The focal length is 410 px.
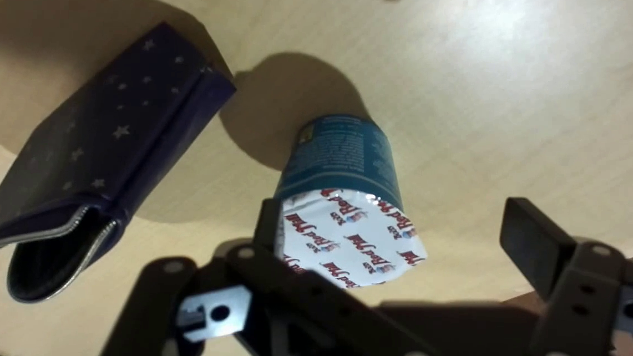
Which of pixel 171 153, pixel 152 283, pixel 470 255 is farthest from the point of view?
pixel 470 255

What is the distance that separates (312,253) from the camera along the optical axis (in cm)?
24.9

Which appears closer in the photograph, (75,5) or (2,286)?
(75,5)

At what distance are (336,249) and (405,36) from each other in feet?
0.431

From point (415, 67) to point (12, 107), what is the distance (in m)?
0.288

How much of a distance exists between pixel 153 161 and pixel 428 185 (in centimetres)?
20.7

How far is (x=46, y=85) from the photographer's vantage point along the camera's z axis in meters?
0.283

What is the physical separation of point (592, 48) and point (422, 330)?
0.223 metres

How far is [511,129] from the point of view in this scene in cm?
27.4

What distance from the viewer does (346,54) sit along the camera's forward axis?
9.69 inches

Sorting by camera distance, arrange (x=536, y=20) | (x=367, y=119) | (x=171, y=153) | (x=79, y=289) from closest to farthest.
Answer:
(x=171, y=153) < (x=536, y=20) < (x=367, y=119) < (x=79, y=289)

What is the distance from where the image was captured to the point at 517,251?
150 mm

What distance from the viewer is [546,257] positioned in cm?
13.2

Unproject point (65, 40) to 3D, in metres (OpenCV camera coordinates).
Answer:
(-0.158, -0.087, 0.257)

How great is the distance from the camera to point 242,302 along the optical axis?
0.377 ft

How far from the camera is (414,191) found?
323 mm

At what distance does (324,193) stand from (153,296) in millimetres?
123

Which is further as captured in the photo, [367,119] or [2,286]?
[2,286]

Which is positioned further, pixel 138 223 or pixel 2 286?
pixel 2 286

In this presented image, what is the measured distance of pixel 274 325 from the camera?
97mm

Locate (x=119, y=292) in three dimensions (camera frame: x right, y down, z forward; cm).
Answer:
(-23.4, 13.6, 48.6)

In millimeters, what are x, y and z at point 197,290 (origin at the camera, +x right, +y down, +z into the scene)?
(-31, 30, 108)

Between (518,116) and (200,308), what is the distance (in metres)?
0.238
